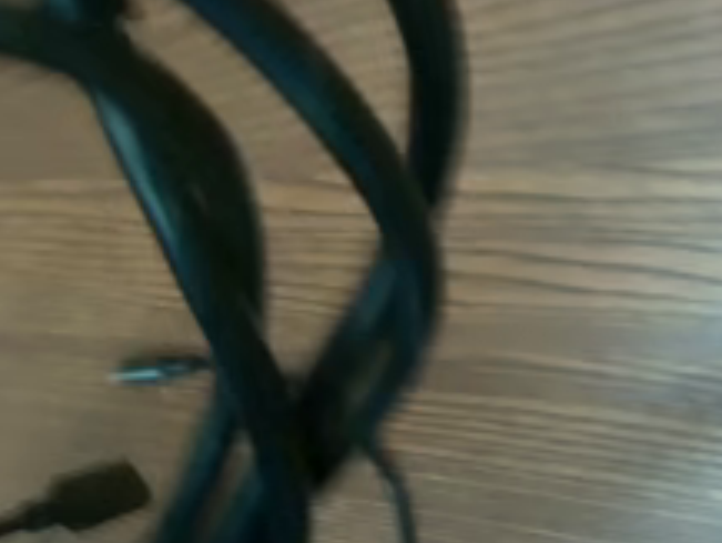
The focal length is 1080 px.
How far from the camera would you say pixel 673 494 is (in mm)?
358

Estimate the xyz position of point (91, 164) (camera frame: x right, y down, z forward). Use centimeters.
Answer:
(-12.5, -4.9, 50.6)

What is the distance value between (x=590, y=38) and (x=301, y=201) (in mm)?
131

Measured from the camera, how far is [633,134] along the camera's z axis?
385 mm

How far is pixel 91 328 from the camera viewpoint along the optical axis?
0.491 m

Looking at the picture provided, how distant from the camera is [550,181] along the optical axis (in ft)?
1.301

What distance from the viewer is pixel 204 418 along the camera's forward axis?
45.4 cm

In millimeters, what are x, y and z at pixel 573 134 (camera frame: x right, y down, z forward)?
(77, -49, 395)

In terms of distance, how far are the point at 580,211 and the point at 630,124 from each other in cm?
3.5

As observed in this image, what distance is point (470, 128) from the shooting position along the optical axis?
1.362ft

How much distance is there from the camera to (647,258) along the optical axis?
375 mm

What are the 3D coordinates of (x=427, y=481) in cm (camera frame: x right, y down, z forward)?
(2.5, 7.9, 40.2)

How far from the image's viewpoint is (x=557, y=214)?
1.290ft

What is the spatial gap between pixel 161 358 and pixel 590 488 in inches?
7.75

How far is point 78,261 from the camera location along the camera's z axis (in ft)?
1.642
